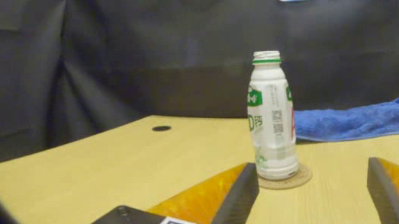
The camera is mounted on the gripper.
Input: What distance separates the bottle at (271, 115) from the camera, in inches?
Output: I'd say 12.8 inches.
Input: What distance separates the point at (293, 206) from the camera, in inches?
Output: I'd say 11.2 inches.
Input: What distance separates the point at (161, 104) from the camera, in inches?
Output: I'd say 34.9 inches.
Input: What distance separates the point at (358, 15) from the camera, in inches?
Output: I'd say 20.7 inches.
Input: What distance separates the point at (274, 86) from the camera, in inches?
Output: I'd say 12.6 inches.
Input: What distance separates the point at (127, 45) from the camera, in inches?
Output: I'd say 34.9 inches.
